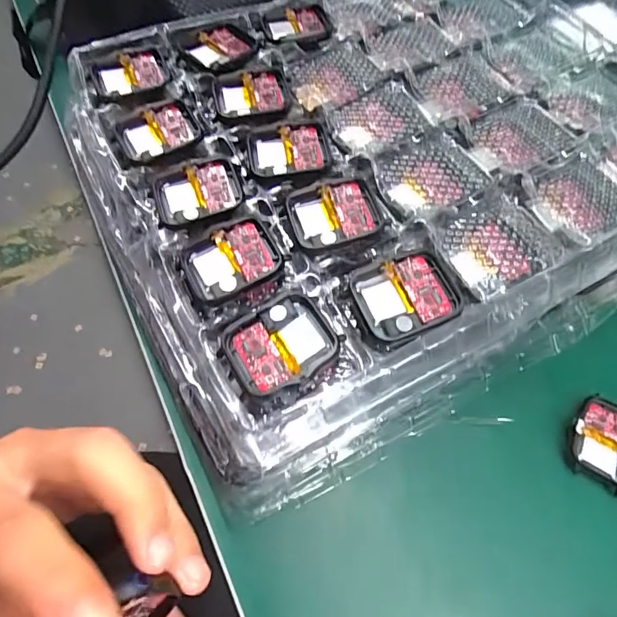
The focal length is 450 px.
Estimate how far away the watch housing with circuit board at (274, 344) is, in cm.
19.0
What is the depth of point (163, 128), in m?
0.25
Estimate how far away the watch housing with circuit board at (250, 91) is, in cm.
26.0
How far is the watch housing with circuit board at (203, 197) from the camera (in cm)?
23.1
